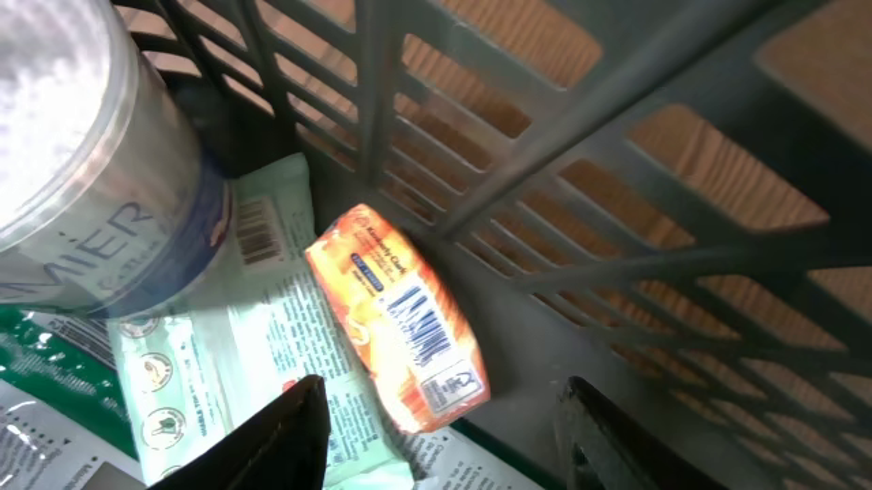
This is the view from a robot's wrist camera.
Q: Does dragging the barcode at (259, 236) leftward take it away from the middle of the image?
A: Yes.
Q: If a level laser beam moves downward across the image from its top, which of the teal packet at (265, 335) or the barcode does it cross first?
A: The barcode.
